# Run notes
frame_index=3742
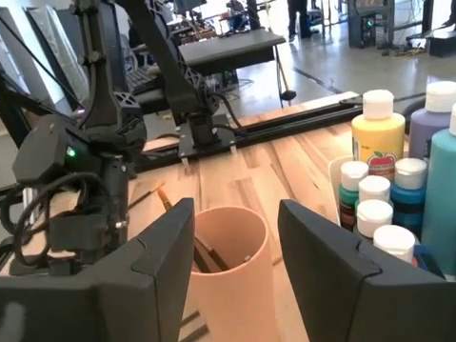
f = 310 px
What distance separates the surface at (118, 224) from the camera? 338 mm
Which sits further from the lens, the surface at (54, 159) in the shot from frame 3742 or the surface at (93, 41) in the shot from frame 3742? The surface at (93, 41) in the shot from frame 3742
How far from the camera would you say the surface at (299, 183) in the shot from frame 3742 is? 508 mm
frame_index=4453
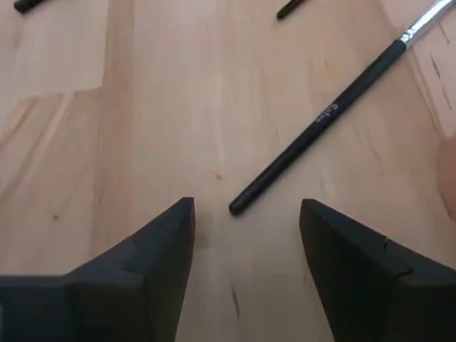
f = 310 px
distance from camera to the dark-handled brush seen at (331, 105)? 128 mm
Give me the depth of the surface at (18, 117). 140 mm
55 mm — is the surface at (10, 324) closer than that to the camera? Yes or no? Yes
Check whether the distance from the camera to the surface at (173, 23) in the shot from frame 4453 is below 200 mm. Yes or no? Yes
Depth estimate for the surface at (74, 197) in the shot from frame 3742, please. 320 mm
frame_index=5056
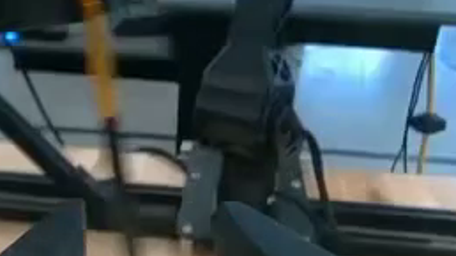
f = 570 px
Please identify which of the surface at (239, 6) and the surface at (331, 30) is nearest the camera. The surface at (239, 6)
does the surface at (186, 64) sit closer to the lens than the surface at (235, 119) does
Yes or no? No
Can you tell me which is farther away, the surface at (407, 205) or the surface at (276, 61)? The surface at (407, 205)
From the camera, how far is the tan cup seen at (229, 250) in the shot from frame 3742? 278 mm
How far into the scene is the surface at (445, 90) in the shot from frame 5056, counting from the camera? 3645 mm
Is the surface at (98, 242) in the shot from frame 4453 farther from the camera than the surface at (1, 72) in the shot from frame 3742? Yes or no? No
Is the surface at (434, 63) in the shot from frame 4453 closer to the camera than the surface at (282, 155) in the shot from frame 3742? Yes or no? Yes
